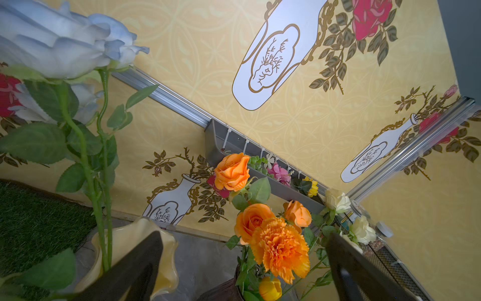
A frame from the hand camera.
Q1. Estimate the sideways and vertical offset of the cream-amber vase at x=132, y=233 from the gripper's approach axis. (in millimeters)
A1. left: 203 mm and down: 190 mm

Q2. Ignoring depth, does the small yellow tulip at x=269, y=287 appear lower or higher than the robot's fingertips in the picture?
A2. lower

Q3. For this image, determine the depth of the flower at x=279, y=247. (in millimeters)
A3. 214 mm

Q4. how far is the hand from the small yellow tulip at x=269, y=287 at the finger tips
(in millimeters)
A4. 261 mm

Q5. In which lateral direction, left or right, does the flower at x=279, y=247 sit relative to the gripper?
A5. right

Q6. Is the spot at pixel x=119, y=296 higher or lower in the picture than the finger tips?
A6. lower

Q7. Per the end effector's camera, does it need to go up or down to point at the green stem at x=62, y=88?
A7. up

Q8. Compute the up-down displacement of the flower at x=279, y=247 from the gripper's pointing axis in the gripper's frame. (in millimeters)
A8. down: 116 mm

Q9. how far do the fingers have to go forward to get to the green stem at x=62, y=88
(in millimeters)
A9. 92 mm

